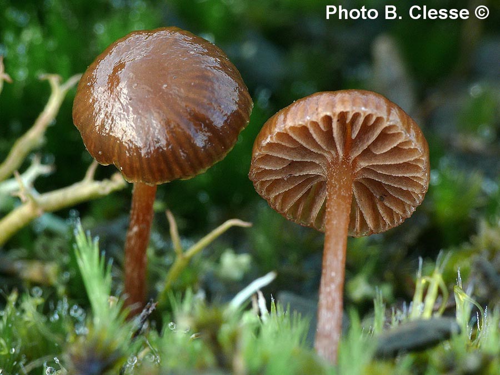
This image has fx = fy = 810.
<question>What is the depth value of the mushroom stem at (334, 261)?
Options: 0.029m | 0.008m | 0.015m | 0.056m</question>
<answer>0.056m</answer>
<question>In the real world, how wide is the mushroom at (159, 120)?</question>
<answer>0.012m.</answer>
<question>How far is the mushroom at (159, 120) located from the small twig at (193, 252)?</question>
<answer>0.013m.</answer>
